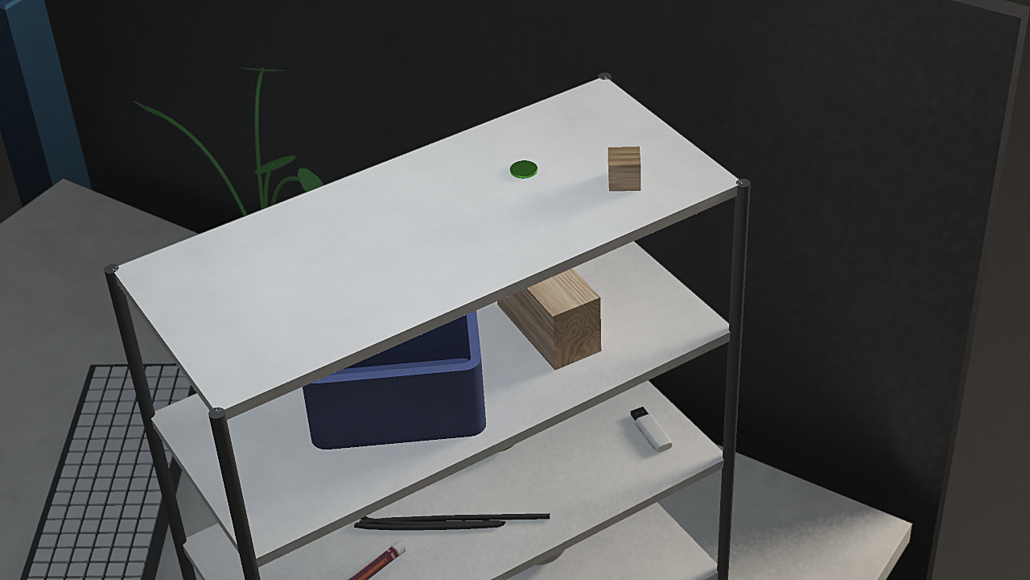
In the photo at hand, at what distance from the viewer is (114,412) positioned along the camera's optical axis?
1821mm

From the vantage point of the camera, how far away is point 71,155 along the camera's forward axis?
255.6 cm

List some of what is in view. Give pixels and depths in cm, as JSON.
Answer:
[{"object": "block", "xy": [558, 317], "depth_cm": 121.5}]

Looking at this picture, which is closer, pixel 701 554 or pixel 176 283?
pixel 176 283

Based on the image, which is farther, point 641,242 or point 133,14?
point 133,14

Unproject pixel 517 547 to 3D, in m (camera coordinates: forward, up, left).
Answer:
(1.295, -0.197, -0.002)

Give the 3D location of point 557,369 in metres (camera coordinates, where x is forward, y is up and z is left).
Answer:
(1.246, -0.058, -0.031)

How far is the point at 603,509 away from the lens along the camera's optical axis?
132.1cm

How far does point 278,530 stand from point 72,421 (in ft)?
2.462

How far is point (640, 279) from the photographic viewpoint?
1.322 meters

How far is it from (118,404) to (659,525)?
0.656 m

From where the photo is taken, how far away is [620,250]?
1.350m

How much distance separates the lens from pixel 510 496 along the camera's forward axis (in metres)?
1.336

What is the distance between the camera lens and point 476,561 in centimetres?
128.5

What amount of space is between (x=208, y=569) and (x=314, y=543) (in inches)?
3.26

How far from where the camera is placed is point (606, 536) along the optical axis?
1480 mm

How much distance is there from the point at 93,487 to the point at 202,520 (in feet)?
0.395

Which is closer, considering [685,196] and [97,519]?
[685,196]
